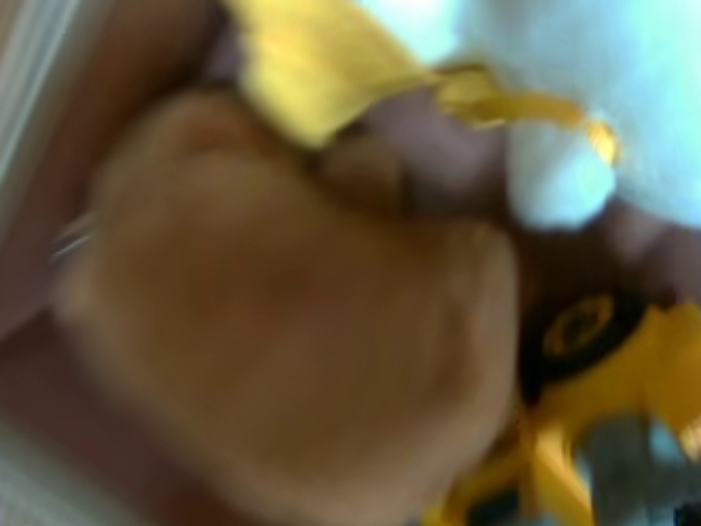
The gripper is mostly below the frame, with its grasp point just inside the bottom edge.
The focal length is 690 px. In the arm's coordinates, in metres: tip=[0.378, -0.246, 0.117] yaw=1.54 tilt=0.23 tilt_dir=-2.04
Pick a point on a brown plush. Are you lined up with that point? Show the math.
Brown plush: pixel (290, 317)
Going straight down, the gripper lands at: (381, 377)
Offset right in the image ≈ -0.017 m
Offset up in the image ≈ 0.012 m
Image right, in the arm's axes = (cos(yaw), sin(yaw)) = (cos(1.54), sin(1.54)) = (0.031, 1.000)
Image up, in the arm's axes = (-sin(yaw), cos(yaw)) = (-1.000, 0.031)
Move = offset right × image right + offset up × image up = -0.017 × (0.031, 1.000) + 0.012 × (-1.000, 0.031) = (-0.013, -0.017) m
Target = tip + move = (0.378, -0.246) + (-0.013, -0.017) = (0.365, -0.263) m
Length of the move = √((-0.013)² + (-0.017)²) = 0.021 m
Lined up (within 0.02 m)? 0.021 ≥ 0.02, so no
